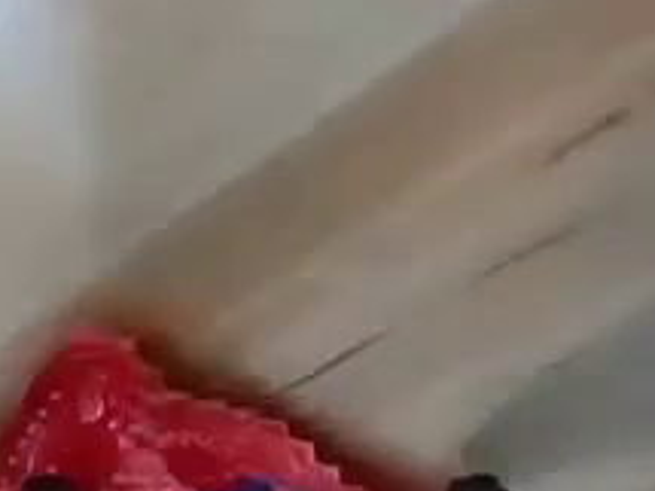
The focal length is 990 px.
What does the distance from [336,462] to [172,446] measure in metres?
0.025

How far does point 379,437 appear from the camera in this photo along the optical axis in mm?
110

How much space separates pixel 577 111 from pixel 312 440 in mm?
49

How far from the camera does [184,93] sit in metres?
0.078

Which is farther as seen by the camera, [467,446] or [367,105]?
[467,446]

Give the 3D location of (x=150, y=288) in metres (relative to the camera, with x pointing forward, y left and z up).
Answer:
(0.094, 0.017, -0.004)

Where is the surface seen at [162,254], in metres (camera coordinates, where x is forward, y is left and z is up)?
(0.091, 0.015, -0.001)

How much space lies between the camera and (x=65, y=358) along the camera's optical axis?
0.098m

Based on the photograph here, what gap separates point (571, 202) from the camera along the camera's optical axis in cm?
8.5

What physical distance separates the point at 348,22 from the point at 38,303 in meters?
0.044

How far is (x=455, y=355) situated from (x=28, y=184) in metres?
0.044

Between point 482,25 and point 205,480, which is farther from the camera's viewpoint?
point 205,480

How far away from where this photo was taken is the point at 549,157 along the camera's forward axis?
0.267 ft

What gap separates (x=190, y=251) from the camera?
0.090 metres

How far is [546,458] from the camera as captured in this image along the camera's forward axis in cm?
11.1

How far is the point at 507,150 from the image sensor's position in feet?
0.266

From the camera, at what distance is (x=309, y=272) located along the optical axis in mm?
92

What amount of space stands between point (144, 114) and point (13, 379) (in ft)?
0.137

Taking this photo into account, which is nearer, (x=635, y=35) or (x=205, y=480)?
(x=635, y=35)

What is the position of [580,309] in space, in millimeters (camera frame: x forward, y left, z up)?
(94, -22, -6)
